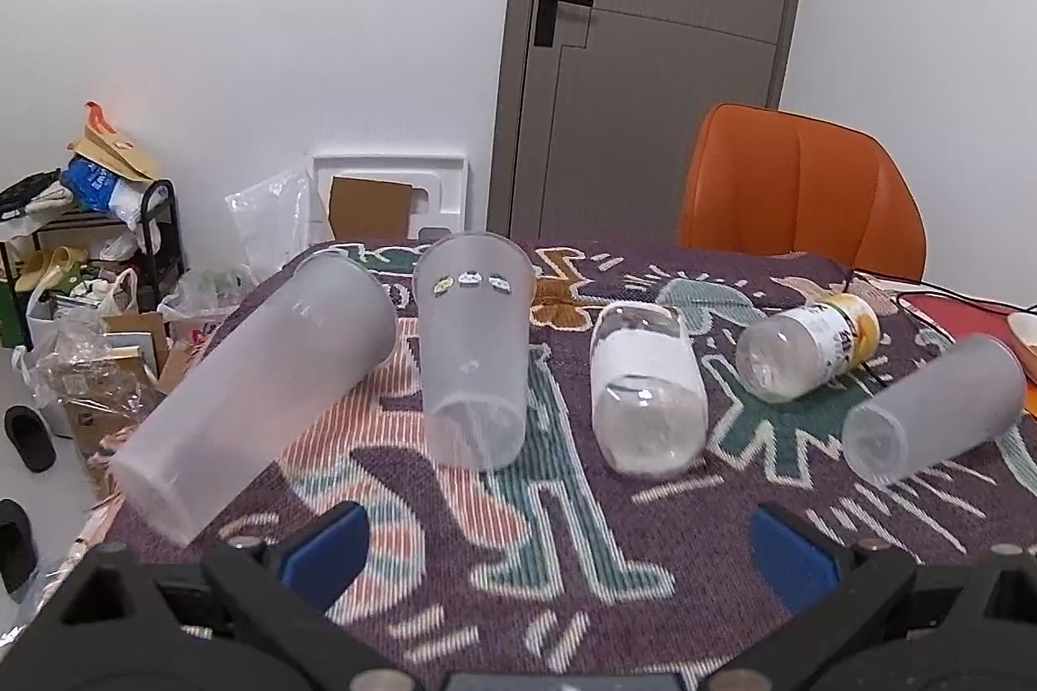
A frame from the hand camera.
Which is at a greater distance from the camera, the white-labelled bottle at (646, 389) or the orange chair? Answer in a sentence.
Of the white-labelled bottle at (646, 389) and the orange chair, the more remote from the camera is the orange chair.
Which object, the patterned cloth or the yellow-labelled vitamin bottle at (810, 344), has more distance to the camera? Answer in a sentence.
For the patterned cloth versus the yellow-labelled vitamin bottle at (810, 344), the deeper object is the yellow-labelled vitamin bottle.
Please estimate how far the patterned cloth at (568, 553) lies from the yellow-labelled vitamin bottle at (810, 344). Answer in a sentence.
distance from the patterned cloth to the yellow-labelled vitamin bottle at (810, 344) is roughly 9.1 inches
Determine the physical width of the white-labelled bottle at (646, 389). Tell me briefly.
Width-wise, the white-labelled bottle at (646, 389) comes in at 2.5 inches.
